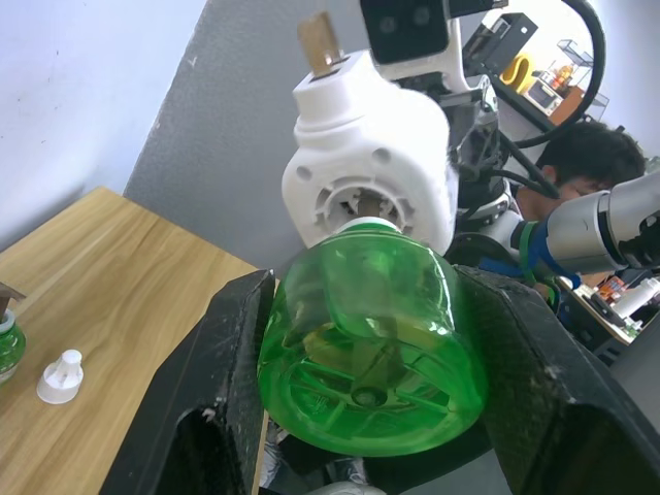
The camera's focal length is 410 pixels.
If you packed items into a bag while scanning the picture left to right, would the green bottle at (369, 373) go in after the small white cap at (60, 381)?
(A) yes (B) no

(A) yes

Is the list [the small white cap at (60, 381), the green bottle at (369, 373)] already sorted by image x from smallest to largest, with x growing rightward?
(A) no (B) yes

(B) yes

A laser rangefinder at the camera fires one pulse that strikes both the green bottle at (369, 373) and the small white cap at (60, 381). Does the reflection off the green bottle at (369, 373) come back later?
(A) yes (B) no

(B) no

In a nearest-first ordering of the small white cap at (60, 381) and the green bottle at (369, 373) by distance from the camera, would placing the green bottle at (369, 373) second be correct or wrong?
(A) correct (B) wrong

(B) wrong

